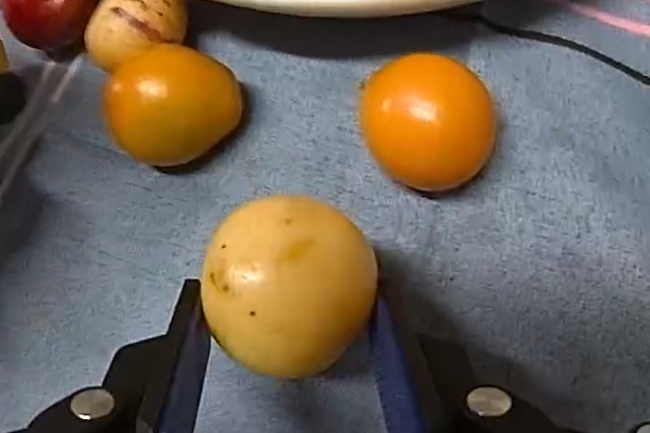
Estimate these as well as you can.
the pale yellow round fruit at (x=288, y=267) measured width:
34 mm
